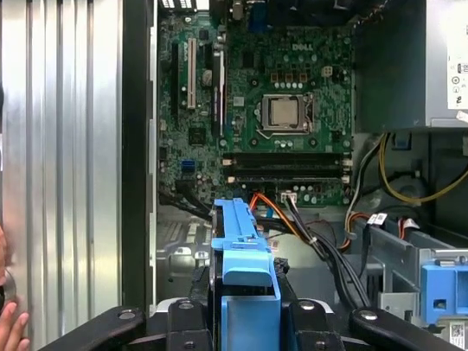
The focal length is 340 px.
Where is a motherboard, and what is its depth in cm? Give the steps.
Location: (256, 115)
Opposite edges: (254, 191), (256, 30)
Apparent size = sqrt((256 - 254)^2 + (191 - 30)^2) = 161 px
Actual size ≈ 20.3 cm
Distance = focal length * actual size / apparent size = 340 * 20.3 / 161 = 42.9 cm
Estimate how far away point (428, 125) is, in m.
0.294
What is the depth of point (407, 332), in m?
0.100
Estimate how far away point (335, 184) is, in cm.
43.6
